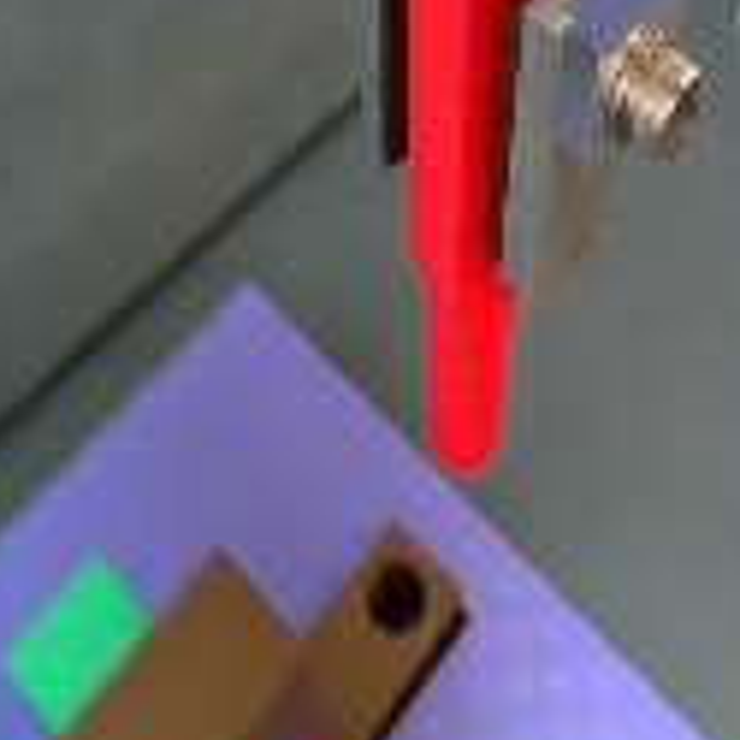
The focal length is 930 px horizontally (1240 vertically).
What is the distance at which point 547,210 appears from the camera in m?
0.128

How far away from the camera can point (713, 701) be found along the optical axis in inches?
13.20

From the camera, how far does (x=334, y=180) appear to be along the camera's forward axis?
0.463 m

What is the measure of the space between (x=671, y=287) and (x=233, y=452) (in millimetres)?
218

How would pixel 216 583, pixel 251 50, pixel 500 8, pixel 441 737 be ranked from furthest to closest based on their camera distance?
pixel 251 50 → pixel 441 737 → pixel 216 583 → pixel 500 8

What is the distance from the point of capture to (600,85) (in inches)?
4.31

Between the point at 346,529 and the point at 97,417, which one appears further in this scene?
the point at 97,417

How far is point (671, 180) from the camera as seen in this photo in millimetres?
455

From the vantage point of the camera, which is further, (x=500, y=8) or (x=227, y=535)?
(x=227, y=535)

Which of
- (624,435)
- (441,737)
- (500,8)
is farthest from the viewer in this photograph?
(624,435)

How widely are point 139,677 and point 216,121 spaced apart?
0.272m

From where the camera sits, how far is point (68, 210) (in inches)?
16.03

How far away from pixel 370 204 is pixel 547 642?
8.43 inches

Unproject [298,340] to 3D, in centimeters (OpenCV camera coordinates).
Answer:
(-2.6, -0.8, 34.9)

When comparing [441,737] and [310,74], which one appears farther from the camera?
[310,74]

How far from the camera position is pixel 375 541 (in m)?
0.298

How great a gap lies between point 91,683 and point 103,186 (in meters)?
0.222

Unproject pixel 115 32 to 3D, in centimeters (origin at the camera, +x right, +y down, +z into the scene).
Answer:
(-11.2, -11.2, 41.6)

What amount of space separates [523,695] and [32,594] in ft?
0.523

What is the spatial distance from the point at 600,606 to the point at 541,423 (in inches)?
2.62

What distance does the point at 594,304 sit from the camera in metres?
0.422

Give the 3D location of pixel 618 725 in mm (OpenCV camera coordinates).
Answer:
(76, 81, 278)

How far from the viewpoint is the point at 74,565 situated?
1.019 feet
